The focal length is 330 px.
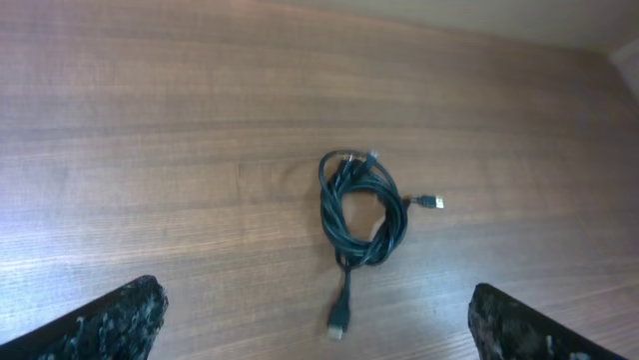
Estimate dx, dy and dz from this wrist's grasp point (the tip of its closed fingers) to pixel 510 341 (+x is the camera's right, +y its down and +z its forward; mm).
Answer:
(47, 5, -18)

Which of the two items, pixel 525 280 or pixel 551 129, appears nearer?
pixel 525 280

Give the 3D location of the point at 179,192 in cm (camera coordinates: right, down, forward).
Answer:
(-14.7, 1.2, 33.7)

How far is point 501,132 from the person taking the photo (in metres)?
0.551

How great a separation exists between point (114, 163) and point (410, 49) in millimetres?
484

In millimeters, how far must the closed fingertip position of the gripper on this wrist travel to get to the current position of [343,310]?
255

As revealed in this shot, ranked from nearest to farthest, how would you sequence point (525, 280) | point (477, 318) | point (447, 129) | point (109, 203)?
point (477, 318)
point (109, 203)
point (525, 280)
point (447, 129)

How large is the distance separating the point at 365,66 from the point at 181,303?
411 mm

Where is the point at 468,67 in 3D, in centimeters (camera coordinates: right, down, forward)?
(27.5, -21.0, 59.6)

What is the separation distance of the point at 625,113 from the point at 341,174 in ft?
2.464

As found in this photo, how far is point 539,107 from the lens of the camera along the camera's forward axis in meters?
0.618

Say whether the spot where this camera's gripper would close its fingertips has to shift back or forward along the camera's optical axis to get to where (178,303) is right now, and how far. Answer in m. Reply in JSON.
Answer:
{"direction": "forward", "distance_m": 0.201}

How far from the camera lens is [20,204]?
28.8 cm

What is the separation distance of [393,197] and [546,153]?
0.370 meters

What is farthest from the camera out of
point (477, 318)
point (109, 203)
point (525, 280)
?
point (525, 280)

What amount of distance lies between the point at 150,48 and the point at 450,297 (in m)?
0.478

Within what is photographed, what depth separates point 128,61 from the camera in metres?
0.380

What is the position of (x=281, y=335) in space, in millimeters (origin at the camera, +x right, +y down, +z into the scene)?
(-38, 150, 313)

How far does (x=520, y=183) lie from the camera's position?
1.681 ft

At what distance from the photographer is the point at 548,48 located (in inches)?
28.49

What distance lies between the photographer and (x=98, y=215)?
0.305 m

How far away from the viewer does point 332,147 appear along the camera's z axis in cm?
42.4

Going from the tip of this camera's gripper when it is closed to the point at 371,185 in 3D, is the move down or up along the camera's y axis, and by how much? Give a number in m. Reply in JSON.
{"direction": "up", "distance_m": 0.028}

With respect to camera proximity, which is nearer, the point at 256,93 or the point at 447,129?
the point at 256,93

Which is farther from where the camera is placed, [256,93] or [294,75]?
[294,75]

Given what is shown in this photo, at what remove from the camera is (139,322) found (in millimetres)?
84

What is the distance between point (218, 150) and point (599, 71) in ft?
2.952
